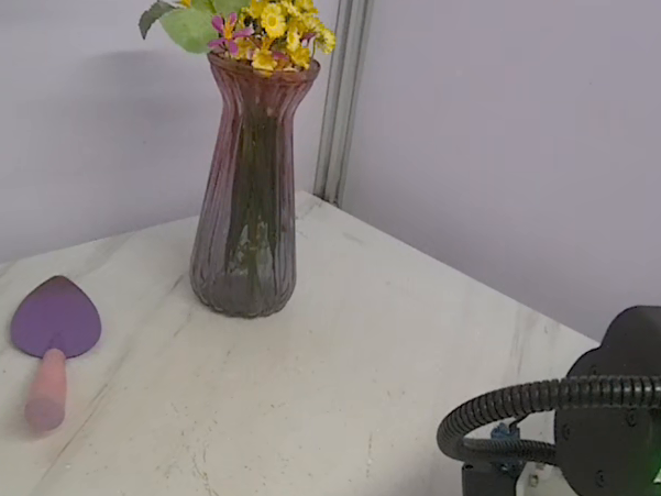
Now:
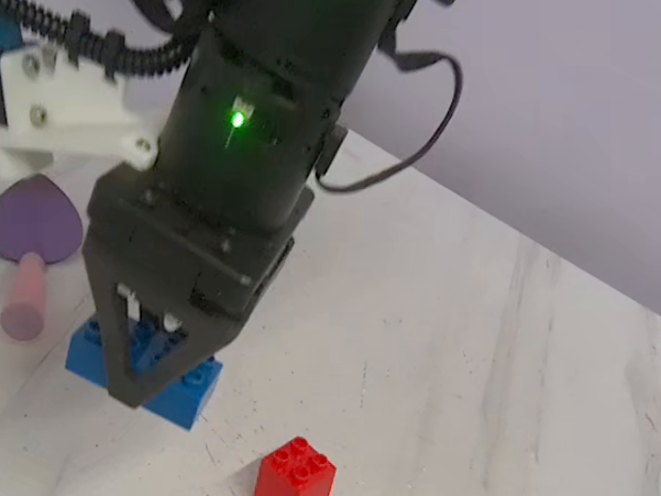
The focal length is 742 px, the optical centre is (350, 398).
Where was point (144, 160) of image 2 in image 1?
moved
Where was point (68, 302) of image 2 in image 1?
[87, 393]
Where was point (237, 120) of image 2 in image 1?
moved
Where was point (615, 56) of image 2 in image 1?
[595, 133]
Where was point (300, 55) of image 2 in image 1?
moved
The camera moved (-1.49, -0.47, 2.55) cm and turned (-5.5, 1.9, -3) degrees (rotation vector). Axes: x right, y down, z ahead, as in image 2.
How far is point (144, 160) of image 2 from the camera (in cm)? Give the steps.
Match in image 1: it moved, so can't triangulate
Depth by eye ≈ 27.8 cm
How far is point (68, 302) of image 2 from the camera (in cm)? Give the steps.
Match in image 1: (87, 393)
Lens distortion: small
Corrected for the turn = (87, 393) rotated by (5.5, -1.9, 3) degrees = (60, 306)
Shift in x = 60 − 68 = -8 px, too small to triangulate
Depth by eye ≈ 54.4 cm
